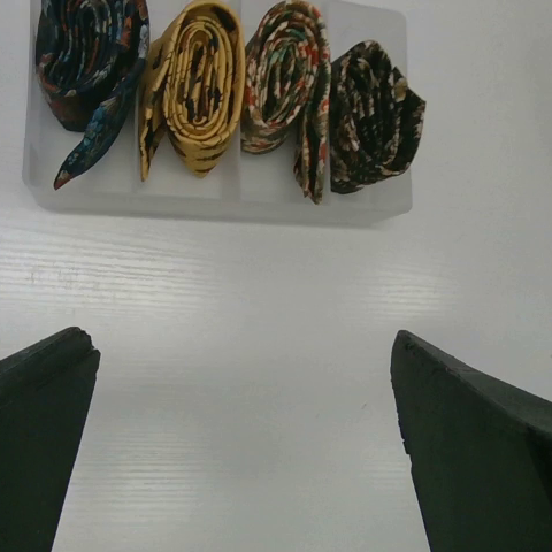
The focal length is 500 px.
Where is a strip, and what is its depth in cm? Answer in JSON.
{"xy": [190, 102], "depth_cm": 35.1}
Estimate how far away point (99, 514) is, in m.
0.37
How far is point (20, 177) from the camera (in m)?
0.37
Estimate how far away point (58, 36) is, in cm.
32.9
